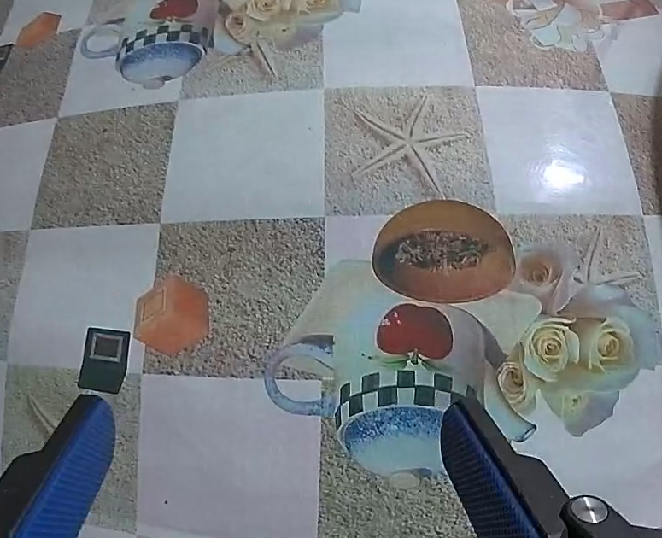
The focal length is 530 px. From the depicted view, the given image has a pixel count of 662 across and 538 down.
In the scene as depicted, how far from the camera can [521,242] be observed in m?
0.192

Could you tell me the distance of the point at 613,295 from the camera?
0.601ft

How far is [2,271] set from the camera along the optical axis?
0.672 feet

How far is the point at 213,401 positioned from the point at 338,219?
8.2cm

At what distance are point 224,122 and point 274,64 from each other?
0.038 meters

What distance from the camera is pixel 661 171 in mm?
197

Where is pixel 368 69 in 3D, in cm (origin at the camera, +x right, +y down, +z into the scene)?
(1.8, -8.8, 22.2)

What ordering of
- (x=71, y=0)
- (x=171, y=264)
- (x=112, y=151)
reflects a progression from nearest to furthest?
(x=171, y=264) < (x=112, y=151) < (x=71, y=0)

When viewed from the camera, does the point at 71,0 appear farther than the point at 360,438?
Yes

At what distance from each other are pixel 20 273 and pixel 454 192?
0.620 ft

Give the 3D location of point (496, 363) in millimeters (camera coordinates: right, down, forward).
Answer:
(60, 33, 179)

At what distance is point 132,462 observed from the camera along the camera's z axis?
0.175 metres

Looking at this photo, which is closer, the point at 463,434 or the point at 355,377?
the point at 463,434

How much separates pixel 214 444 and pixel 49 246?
0.115m

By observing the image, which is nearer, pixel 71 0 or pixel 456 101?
pixel 456 101

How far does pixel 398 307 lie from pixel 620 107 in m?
0.142

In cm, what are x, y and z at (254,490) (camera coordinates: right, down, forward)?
(-2.5, 7.7, 17.0)

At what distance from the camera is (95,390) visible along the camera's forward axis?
7.27 inches

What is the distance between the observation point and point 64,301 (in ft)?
0.648

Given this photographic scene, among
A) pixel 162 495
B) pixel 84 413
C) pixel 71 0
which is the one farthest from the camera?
pixel 71 0

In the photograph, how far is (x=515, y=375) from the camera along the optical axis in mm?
177

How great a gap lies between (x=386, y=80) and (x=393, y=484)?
0.537ft

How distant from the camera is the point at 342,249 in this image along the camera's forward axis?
0.197 metres
